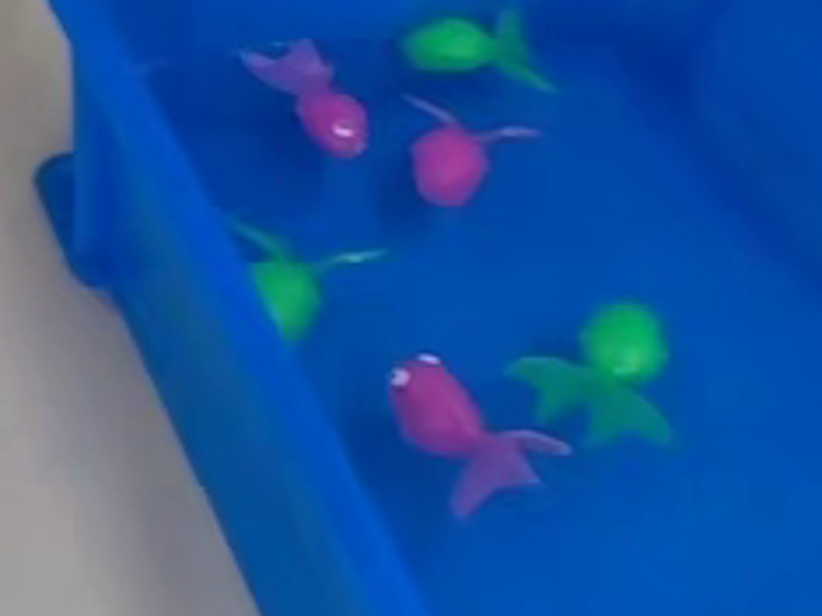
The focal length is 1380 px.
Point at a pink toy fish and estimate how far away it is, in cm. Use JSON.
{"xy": [431, 407], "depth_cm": 29.7}
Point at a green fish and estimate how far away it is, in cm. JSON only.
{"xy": [627, 348], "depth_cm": 31.5}
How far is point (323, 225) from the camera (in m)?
0.34
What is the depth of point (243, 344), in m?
0.23
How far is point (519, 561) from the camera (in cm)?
28.3
